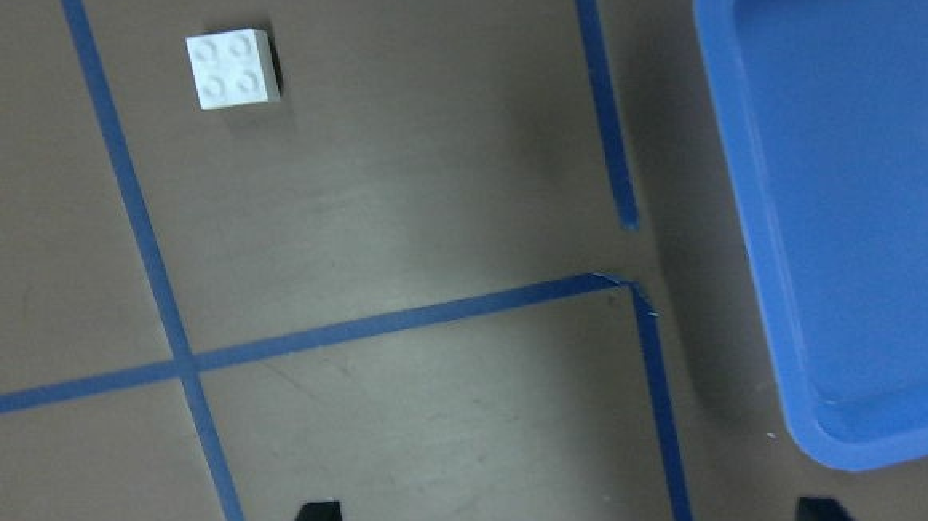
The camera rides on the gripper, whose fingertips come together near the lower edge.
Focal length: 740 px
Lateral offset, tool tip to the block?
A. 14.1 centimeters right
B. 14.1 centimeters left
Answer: B
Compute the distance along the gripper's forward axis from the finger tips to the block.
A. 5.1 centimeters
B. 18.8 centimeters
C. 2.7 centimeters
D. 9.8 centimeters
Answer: B
